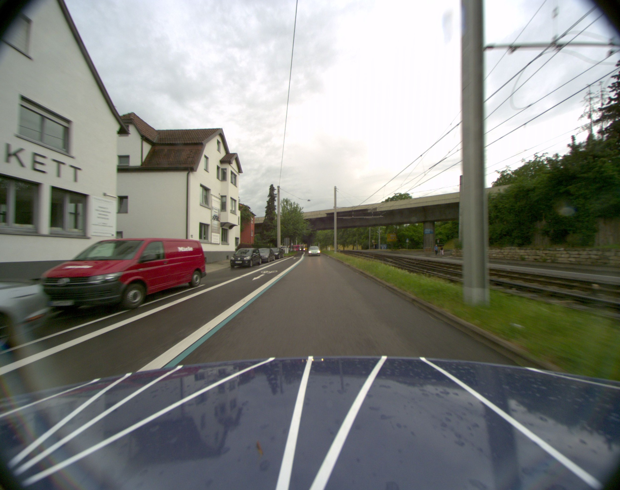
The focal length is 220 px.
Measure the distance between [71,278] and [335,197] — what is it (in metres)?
31.4

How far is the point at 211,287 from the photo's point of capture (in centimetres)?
930

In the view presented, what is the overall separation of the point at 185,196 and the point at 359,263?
1384 cm

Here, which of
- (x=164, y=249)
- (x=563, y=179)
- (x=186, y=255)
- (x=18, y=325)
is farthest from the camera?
(x=563, y=179)

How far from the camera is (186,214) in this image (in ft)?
53.4

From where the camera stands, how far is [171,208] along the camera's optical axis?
16467 mm

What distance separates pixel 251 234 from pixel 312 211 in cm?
1763

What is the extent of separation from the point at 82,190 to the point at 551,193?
31.7 m

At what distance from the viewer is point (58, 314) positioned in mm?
4675

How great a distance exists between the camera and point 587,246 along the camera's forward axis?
55.5 feet

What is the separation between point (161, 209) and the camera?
54.1 ft

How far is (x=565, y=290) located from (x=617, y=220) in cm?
1733

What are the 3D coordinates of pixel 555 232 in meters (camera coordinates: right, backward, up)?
(21.53, -19.23, 1.32)

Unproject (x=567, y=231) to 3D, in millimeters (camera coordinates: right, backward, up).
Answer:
(22180, -18862, 1336)

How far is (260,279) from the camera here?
37.0 ft

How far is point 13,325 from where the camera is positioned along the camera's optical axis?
11.3 ft

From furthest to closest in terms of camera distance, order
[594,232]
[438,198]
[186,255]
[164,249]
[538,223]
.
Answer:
[438,198] > [538,223] > [594,232] > [186,255] > [164,249]

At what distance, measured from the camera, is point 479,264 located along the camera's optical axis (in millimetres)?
4626

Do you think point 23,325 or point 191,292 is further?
point 191,292

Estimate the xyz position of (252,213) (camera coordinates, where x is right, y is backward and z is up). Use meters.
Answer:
(-11.97, -44.75, 7.07)

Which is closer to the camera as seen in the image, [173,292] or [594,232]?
[173,292]

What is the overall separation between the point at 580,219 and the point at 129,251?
28865mm

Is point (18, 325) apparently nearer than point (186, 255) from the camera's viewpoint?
Yes
